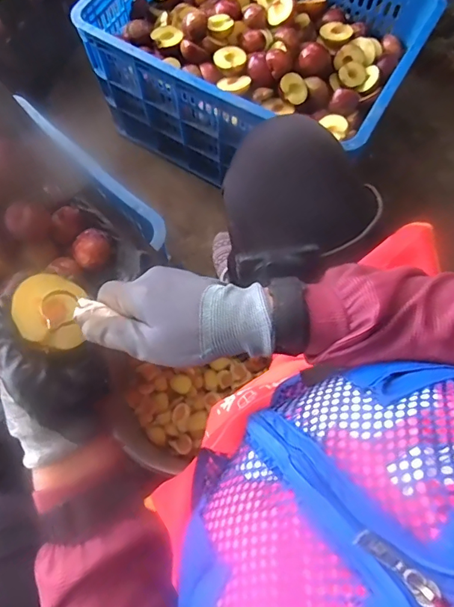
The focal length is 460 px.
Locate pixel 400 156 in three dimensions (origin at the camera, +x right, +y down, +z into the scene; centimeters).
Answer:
(36.8, -31.7, 97.9)

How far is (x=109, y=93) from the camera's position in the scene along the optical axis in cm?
87.8

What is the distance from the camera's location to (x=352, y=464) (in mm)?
266

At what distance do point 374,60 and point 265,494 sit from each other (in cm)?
78.9

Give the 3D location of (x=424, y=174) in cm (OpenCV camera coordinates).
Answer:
(41.3, -27.4, 97.3)

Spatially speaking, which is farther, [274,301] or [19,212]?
[19,212]

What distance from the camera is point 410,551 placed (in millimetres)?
212

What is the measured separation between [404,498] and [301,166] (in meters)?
0.339

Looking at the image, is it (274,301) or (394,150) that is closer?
(274,301)

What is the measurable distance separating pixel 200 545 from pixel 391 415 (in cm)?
14.1

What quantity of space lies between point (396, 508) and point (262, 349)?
135 mm

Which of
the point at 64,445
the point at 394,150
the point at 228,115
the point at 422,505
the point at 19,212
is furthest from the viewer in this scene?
the point at 394,150

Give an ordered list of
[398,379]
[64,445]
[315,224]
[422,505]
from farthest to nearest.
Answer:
[315,224]
[64,445]
[398,379]
[422,505]

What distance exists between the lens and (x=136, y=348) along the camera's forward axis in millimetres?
340

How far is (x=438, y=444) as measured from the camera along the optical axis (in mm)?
249

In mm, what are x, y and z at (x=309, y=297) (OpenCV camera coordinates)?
(61, -6, 349)

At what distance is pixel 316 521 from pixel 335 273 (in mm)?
187

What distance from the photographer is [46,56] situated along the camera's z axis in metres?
0.882

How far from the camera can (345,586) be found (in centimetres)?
22.2

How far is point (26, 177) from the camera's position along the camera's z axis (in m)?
0.588

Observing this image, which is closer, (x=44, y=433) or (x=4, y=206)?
(x=44, y=433)

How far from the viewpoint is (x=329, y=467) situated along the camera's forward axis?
26.8 cm

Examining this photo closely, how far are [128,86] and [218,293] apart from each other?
24.80 inches
